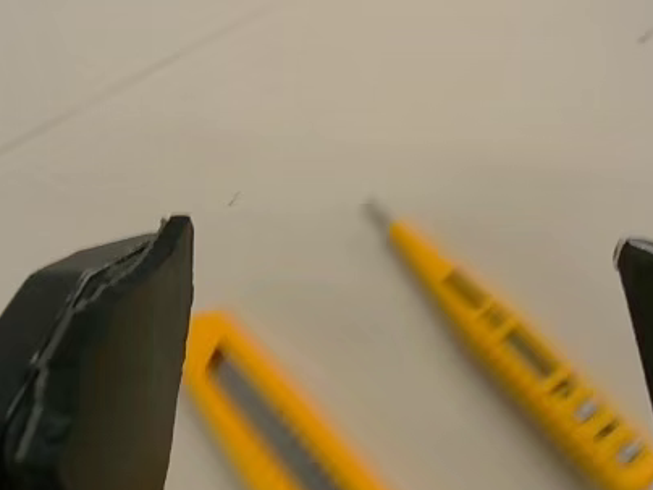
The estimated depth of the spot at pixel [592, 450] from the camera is 15.8 centimetres.
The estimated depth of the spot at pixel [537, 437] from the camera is 17.6 centimetres.
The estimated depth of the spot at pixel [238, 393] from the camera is 21.2 centimetres.
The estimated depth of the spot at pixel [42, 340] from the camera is 6.4 centimetres.
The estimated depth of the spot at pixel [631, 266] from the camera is 9.3 centimetres.
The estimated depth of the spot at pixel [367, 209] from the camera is 24.7 centimetres.
